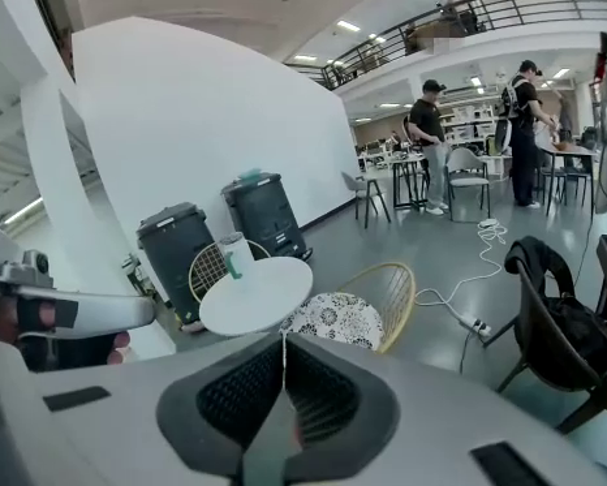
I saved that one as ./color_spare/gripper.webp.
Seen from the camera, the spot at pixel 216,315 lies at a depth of 2 ft.
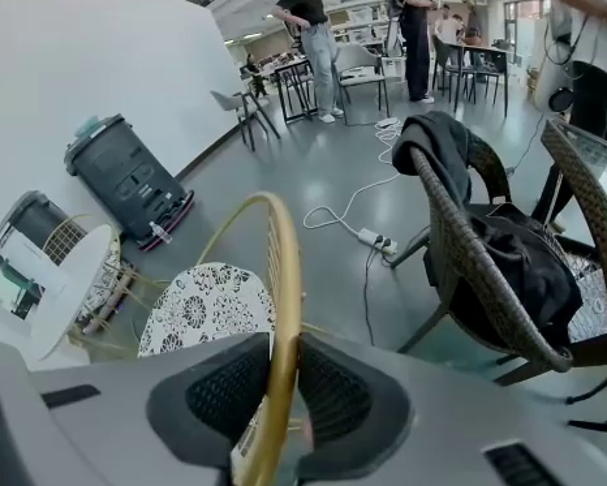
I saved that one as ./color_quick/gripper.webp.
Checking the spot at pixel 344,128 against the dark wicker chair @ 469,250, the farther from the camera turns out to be the spot at pixel 344,128.
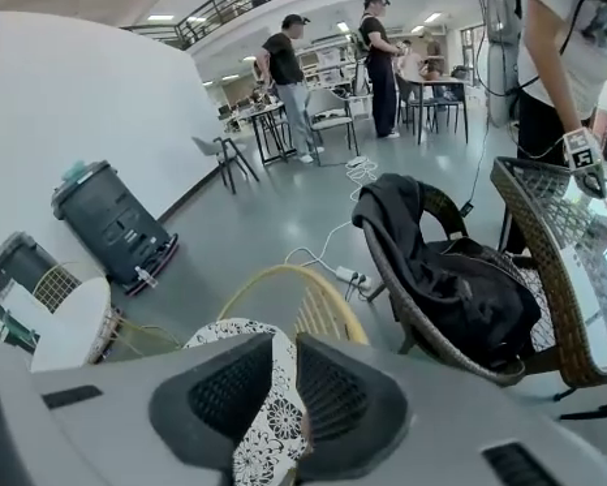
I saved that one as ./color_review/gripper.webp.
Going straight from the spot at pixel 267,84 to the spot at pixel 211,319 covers 8 ft.
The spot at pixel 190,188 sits 9 ft from the camera.
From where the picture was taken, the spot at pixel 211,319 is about 4 ft away.
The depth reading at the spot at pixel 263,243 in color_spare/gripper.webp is 6 ft.
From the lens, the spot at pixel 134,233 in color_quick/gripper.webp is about 4 ft away.
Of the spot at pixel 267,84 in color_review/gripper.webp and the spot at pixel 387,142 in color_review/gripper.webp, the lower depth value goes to the spot at pixel 267,84 in color_review/gripper.webp.
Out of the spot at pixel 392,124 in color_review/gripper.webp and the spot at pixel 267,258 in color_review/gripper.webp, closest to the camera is the spot at pixel 267,258 in color_review/gripper.webp.
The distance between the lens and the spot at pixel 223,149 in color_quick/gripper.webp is 8 ft.
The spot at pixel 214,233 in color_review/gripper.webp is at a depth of 6 ft.
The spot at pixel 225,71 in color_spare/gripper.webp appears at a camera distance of 7 ft.
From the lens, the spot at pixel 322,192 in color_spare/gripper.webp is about 11 ft away.
